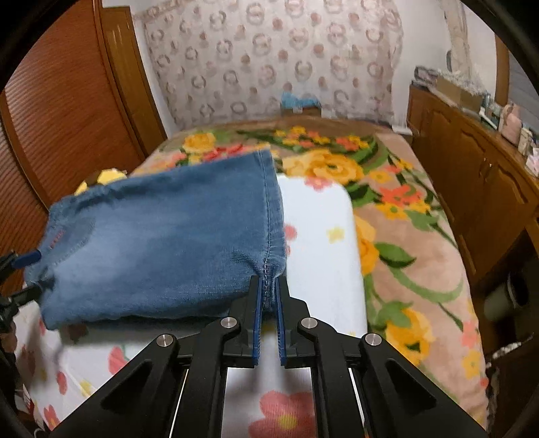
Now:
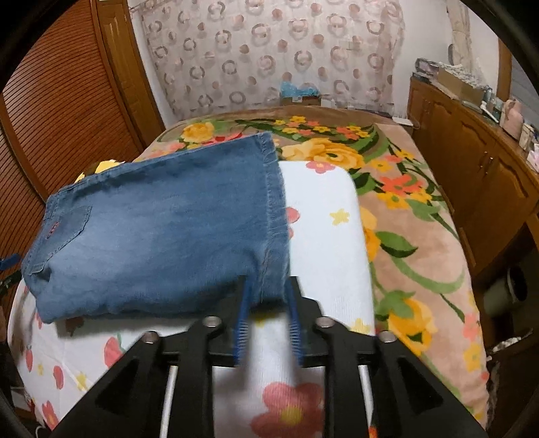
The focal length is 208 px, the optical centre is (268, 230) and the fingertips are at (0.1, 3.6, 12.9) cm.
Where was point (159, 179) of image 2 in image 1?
[161, 193]
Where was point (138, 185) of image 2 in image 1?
[140, 198]
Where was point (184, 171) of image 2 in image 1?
[186, 186]
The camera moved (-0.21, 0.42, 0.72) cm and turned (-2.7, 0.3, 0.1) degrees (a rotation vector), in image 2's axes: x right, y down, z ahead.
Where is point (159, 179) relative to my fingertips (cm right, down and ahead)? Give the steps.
Match in image 1: (161, 193)
Lens distortion: too large to triangulate
Depth by eye ≈ 22.2 cm
Right of the camera ≈ -13.2 cm
Down from the camera ≈ -6.1 cm
Offset = (right, down, depth) - fingertips = (-13.2, -6.1, 22.2) - (0.1, 3.6, 12.9) = (-13.3, -9.7, 9.3) cm
Between the fingers? no
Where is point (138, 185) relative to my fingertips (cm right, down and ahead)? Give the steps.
Match in image 1: (140, 198)
Lens distortion: too large to triangulate
Depth by eye ≈ 22.2 cm
Right of the camera ≈ -16.5 cm
Down from the camera ≈ -5.7 cm
Offset = (right, down, depth) - fingertips = (-16.5, -5.7, 22.2) - (0.1, 3.6, 12.9) = (-16.6, -9.3, 9.3) cm
Between the fingers? no
